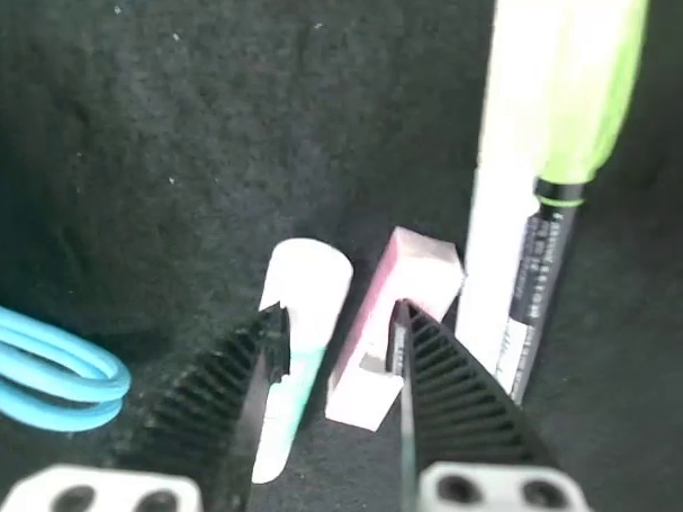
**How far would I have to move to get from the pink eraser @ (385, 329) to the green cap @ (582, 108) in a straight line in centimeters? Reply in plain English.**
The distance is about 6.8 cm.

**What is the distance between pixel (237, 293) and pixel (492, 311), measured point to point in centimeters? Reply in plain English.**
About 7.0 cm, straight-line.

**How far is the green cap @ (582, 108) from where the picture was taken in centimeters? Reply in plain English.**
It's about 10.5 cm away.

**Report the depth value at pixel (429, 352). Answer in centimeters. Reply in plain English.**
It's 11.2 cm away.

